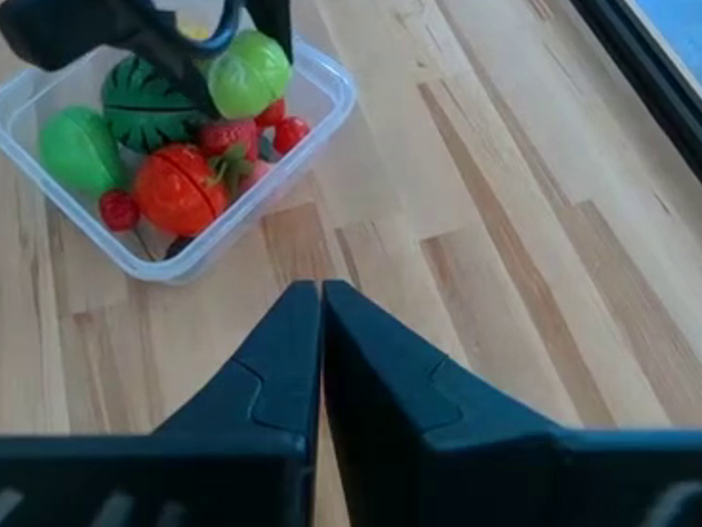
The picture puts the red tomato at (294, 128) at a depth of 38.5cm.
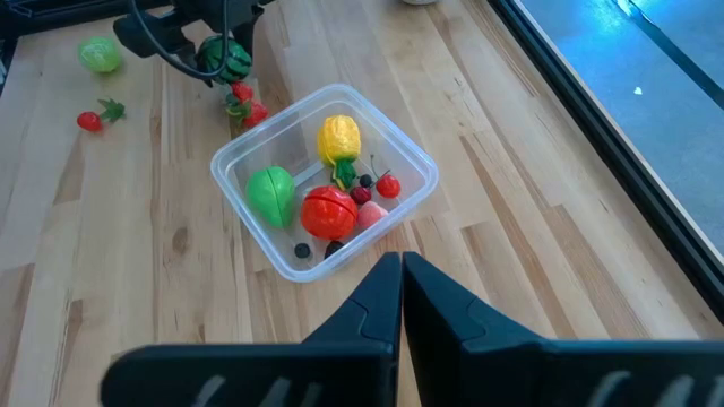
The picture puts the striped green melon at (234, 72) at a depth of 43.9cm.
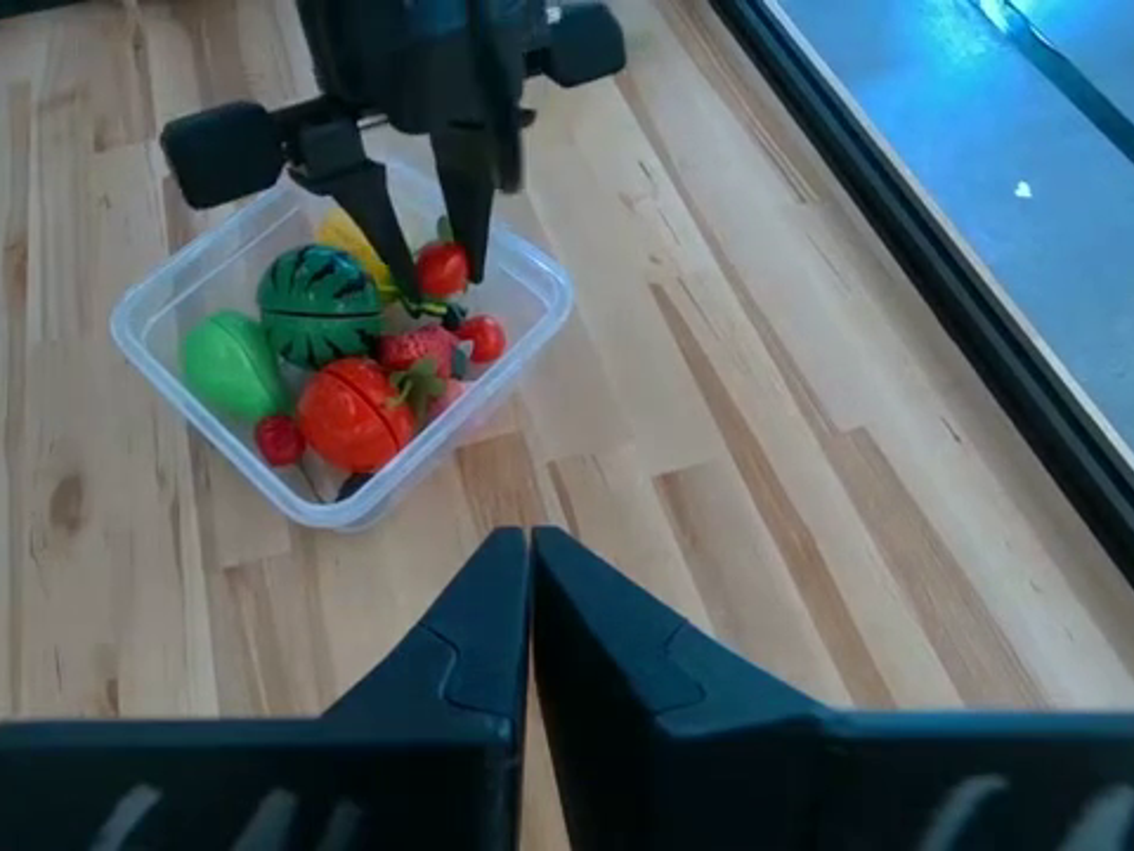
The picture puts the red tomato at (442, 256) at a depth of 35.5cm.
